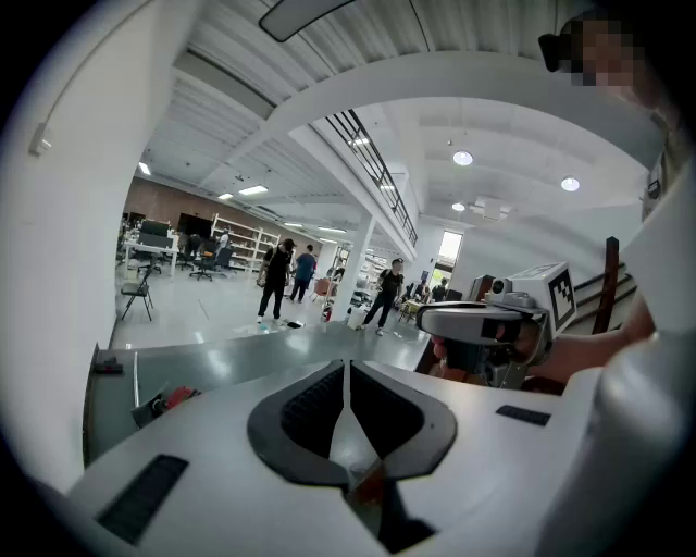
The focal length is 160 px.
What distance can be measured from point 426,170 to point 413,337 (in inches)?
224.73

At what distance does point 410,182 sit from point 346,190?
13.743ft

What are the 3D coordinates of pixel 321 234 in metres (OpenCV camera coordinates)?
(-0.940, -1.630, 5.807)

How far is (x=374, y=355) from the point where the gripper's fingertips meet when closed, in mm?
2635

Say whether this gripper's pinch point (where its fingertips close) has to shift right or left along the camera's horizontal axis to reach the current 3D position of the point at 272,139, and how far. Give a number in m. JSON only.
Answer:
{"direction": "left", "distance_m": 1.069}

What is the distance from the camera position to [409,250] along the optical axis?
6.47m

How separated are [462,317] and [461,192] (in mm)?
7555

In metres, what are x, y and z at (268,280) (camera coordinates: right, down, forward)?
(-1.415, 0.020, 2.762)

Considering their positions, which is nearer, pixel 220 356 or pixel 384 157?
pixel 220 356

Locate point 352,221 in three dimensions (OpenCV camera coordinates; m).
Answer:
(0.180, -1.797, 4.920)

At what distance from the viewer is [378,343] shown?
2.93m

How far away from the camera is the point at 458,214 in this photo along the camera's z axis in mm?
6144

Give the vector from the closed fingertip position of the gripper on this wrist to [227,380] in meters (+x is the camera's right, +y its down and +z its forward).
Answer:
(-1.019, 0.807, 0.964)

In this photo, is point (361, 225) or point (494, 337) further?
point (361, 225)

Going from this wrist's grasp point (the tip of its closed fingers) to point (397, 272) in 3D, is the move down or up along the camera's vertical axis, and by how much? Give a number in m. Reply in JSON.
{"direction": "up", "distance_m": 0.196}

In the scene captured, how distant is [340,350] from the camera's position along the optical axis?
2282mm

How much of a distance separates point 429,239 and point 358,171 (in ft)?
20.29

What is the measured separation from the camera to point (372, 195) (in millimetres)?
2934

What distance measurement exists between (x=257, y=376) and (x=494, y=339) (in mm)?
1716

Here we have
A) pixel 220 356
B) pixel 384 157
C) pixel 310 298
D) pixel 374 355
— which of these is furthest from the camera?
pixel 310 298

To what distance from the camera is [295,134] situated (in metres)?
1.39

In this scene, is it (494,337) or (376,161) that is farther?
(376,161)

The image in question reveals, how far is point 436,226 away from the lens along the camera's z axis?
23.302 feet

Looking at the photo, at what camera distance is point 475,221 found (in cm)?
565.2

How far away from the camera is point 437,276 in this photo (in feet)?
23.28

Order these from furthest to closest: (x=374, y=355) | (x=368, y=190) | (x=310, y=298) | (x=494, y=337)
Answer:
(x=310, y=298)
(x=368, y=190)
(x=374, y=355)
(x=494, y=337)

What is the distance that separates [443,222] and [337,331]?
6.99 m
